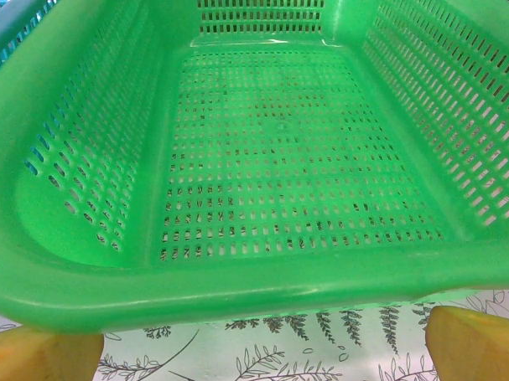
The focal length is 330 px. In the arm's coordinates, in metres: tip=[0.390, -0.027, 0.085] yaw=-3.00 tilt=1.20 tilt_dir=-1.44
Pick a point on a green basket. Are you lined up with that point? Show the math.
Green basket: pixel (205, 159)
Going straight down, the gripper lands at: (264, 325)
Error right in the image ≈ -0.039 m
Error up in the image ≈ 0.149 m
Image right, in the arm's axes = (cos(yaw), sin(yaw)) = (cos(-3.00), sin(-3.00)) = (-0.990, -0.141)
Image up, in the arm's axes = (-sin(yaw), cos(yaw)) = (0.141, -0.990)
Move = error right × image right + error up × image up = -0.039 × (-0.990, -0.141) + 0.149 × (0.141, -0.990) = (0.060, -0.142) m
New position = tip + move = (0.390, -0.027) + (0.060, -0.142) = (0.450, -0.169) m
Length of the move = √(0.060² + (-0.142)²) = 0.154 m
Lined up (within 0.02 m)? 0.154 ≥ 0.02, so no
